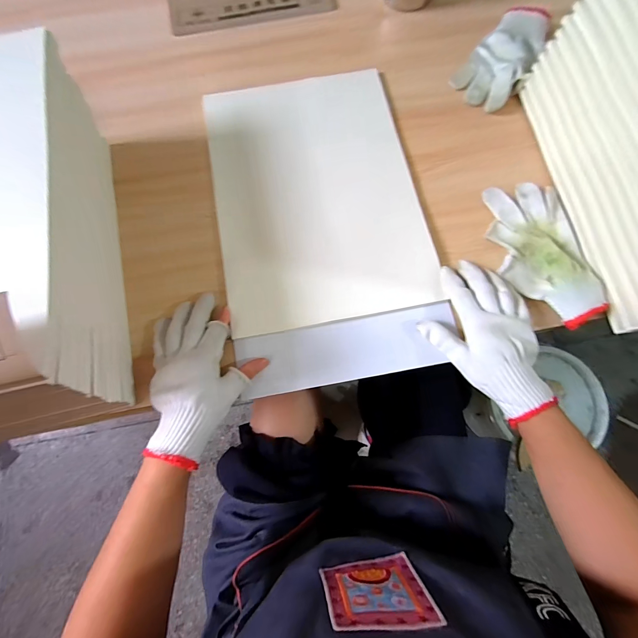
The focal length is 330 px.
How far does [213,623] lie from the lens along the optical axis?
1.365 feet

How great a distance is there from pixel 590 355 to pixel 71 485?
191.0 centimetres

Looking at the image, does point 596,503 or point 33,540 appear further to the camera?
point 33,540

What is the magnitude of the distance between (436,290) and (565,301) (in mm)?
143

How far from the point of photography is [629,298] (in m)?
0.364

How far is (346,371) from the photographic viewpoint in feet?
1.344

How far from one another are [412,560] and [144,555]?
0.241 metres

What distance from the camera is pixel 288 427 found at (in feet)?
1.619

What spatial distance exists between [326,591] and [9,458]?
141.3 centimetres

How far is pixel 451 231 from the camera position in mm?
432

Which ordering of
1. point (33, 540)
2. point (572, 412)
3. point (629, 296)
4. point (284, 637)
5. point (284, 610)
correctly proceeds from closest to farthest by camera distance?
point (284, 637)
point (284, 610)
point (629, 296)
point (572, 412)
point (33, 540)

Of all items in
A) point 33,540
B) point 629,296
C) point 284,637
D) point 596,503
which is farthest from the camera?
point 33,540

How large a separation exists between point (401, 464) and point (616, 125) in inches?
18.61

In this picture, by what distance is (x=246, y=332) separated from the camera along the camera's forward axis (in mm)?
394

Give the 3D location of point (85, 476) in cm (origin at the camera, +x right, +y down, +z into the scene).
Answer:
(-78.4, 52.8, 111.1)

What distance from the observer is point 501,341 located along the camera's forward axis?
0.343 m

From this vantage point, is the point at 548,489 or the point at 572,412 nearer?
the point at 548,489

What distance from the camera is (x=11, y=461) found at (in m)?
1.140

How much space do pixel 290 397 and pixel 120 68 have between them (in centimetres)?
57.2

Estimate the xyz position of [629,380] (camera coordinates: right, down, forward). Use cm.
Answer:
(112.3, 22.3, 119.8)

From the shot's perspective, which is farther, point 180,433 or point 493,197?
point 493,197

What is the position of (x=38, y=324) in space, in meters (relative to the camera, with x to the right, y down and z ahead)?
(-0.207, 0.004, 0.245)

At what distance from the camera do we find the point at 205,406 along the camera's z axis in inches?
12.80
